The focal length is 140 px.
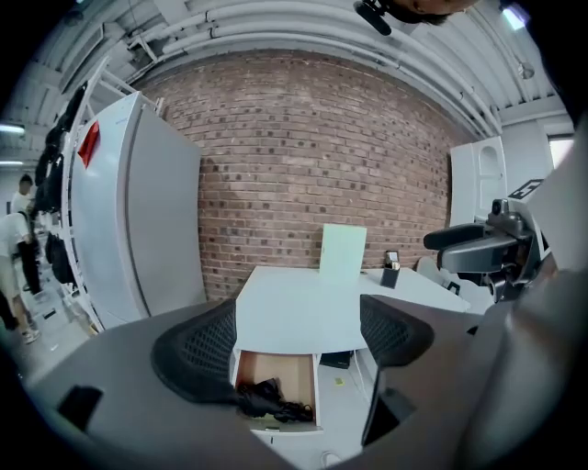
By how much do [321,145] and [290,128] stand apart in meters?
0.228

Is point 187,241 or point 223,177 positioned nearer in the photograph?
point 187,241

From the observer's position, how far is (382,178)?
2.909 feet

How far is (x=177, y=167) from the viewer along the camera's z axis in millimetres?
521

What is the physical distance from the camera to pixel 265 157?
0.803 metres

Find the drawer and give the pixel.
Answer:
(294, 370)

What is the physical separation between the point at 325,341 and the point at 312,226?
65.2cm

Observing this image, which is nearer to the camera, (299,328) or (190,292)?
(299,328)

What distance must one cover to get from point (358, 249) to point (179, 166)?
1.051 metres

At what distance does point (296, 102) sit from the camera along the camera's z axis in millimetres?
748

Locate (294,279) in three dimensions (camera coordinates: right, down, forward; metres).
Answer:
(-0.010, 0.273, 0.778)

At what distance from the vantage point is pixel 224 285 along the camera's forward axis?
923mm

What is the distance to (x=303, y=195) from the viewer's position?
863 millimetres

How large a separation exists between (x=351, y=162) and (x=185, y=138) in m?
0.994

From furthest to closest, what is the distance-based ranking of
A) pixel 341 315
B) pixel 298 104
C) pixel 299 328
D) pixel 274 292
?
pixel 298 104 > pixel 274 292 > pixel 341 315 > pixel 299 328

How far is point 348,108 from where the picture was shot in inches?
30.67

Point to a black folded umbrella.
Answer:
[271, 401]

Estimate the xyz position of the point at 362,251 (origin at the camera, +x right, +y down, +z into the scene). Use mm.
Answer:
(383, 110, 760)

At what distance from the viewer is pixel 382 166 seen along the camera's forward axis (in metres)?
0.872
